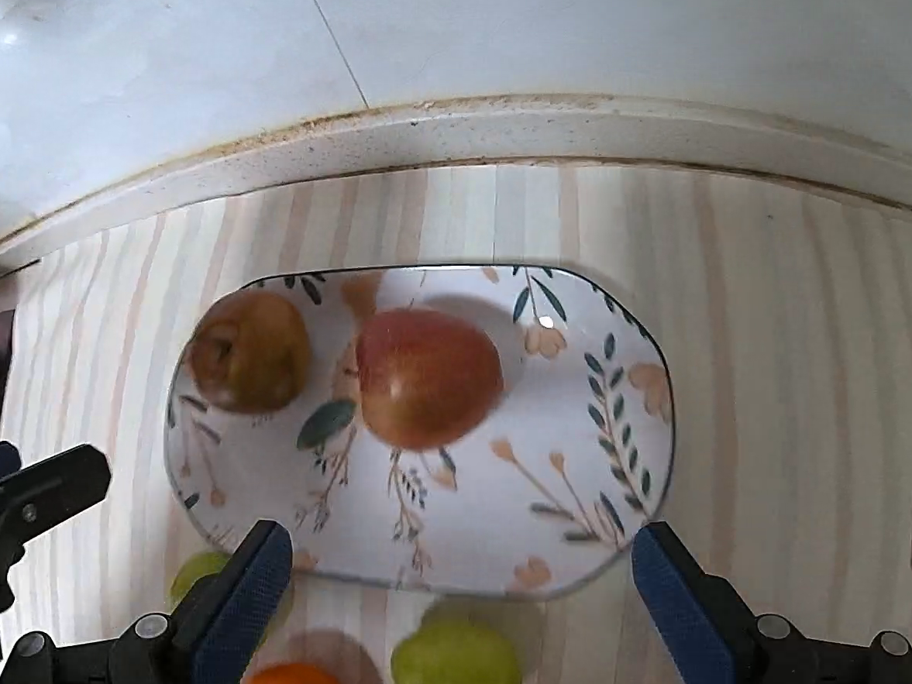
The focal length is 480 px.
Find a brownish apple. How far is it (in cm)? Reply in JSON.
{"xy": [431, 372], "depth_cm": 18.9}
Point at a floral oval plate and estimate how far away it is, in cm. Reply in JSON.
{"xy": [530, 505], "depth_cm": 22.7}
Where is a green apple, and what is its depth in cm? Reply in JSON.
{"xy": [456, 669], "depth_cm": 18.3}
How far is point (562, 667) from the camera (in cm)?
21.4
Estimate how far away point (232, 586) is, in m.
0.08
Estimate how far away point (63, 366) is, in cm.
31.8
